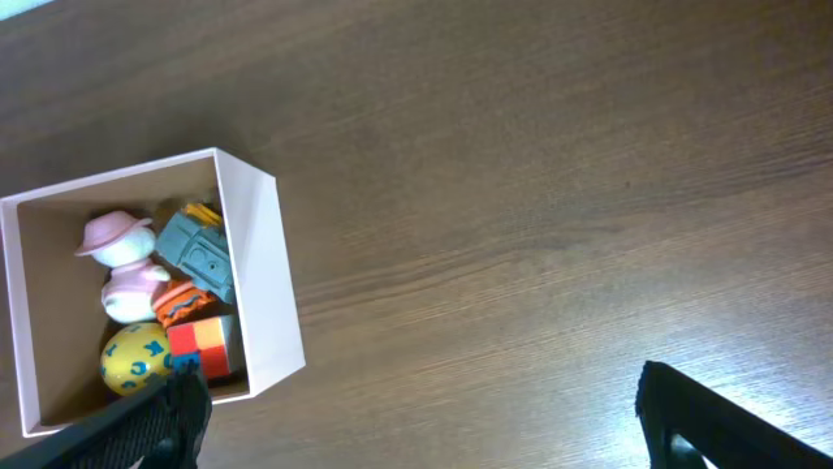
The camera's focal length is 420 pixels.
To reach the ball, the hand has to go left.
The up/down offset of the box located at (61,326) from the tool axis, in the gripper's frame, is 6.0 inches down.
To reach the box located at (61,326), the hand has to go left.
